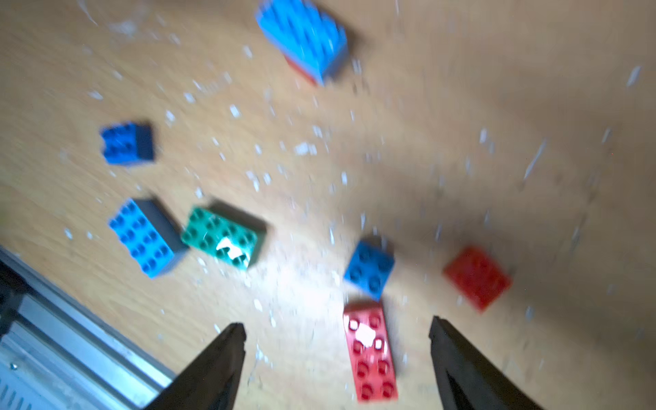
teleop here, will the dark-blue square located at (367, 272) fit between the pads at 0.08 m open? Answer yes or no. Yes.
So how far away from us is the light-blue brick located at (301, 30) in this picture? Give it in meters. Roughly 0.167 m.
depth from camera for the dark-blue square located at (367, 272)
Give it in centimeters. Roughly 17.7 cm.
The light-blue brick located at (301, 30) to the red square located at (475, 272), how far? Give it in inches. Roughly 8.1 in.
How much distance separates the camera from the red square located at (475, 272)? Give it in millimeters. Roughly 167 mm.
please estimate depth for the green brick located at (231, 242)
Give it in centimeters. Roughly 19.1 cm.
